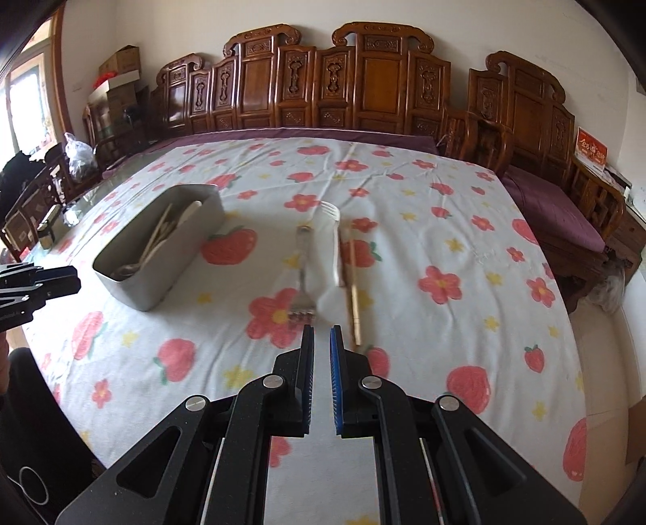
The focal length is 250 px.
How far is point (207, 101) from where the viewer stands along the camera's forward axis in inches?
48.07

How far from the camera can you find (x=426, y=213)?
0.362 metres

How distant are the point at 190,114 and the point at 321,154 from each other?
143.4 centimetres

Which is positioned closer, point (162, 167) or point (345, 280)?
point (345, 280)

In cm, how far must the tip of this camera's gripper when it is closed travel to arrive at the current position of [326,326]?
10.3

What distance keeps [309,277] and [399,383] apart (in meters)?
0.147

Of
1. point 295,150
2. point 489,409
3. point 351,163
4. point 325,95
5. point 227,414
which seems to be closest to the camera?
point 227,414

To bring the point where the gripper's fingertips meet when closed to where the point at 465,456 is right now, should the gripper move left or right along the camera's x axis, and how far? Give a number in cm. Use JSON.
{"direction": "right", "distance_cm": 3.6}

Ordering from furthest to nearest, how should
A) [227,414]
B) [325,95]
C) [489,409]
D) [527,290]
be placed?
[325,95]
[527,290]
[489,409]
[227,414]

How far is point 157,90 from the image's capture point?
1.222 meters

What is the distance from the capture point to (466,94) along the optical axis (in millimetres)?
856

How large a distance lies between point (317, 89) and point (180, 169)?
917 mm

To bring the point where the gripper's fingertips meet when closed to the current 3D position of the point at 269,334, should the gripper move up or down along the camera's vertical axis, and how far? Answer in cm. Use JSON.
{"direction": "down", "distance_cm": 2.2}

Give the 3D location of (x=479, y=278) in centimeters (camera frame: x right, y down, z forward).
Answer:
(19.6, 0.7, 26.6)

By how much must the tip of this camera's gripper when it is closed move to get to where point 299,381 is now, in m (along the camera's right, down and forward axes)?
(-0.009, 0.002, -0.047)

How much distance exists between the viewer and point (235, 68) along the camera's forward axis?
3.489ft

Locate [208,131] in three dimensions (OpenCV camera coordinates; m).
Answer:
(-0.751, -0.938, 1.337)

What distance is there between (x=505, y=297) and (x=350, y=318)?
0.198 m

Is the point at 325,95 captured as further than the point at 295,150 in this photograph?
Yes

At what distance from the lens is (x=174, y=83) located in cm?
117.5

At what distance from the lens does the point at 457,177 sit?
1.546 ft

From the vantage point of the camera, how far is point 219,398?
18.1 centimetres

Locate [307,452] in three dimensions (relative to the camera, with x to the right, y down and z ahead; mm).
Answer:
(-10, 136, 152)

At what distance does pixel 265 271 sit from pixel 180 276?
0.114m

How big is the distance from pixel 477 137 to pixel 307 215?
59.1 cm

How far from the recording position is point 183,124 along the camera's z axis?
134.5 centimetres
